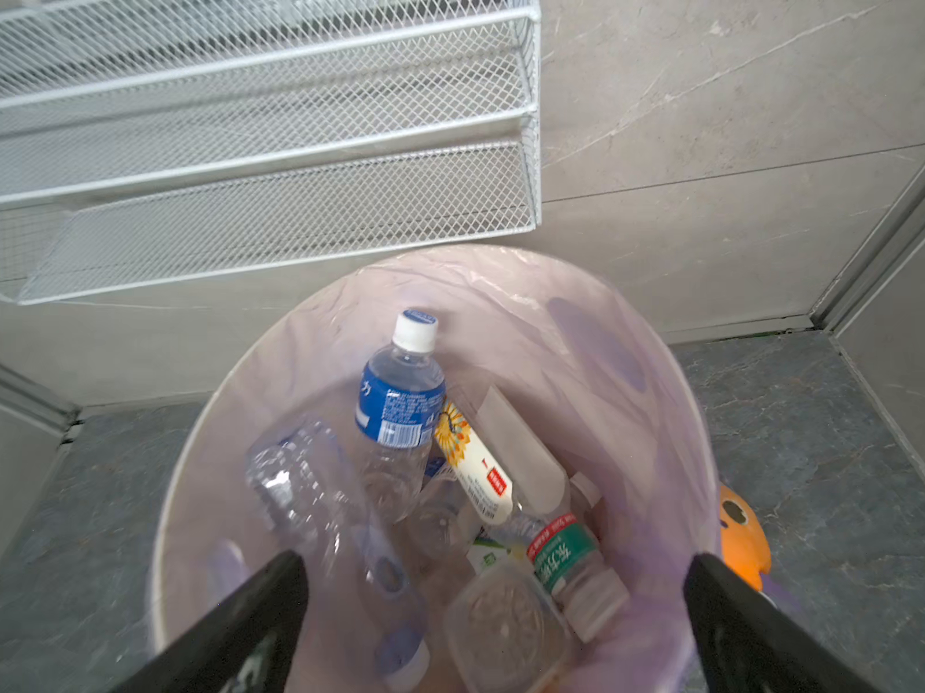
Input: Pushing the blue-label bottle at column 399, row 414 in a straight line until it touches the green-label bottle at column 567, row 559: which way does the blue-label bottle at column 399, row 414 travel in the camera's view, right or left?
Output: right
Input: To bring the blue-label bottle at column 399, row 414 toward the green-label bottle at column 567, row 559, should the gripper drag it rightward in the image?
Output: yes
Input: Scanning the photo from top to bottom, which of the green-label bottle at column 567, row 559 or the blue-label bottle at column 399, row 414 would you reach first?
Output: the blue-label bottle
